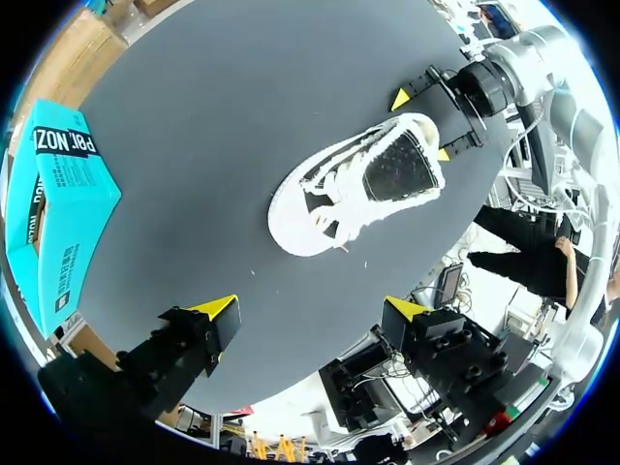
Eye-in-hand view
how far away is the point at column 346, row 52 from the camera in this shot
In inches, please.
8.8

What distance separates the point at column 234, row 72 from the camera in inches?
7.9

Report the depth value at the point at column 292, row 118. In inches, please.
9.1

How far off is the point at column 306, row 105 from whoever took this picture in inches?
9.1

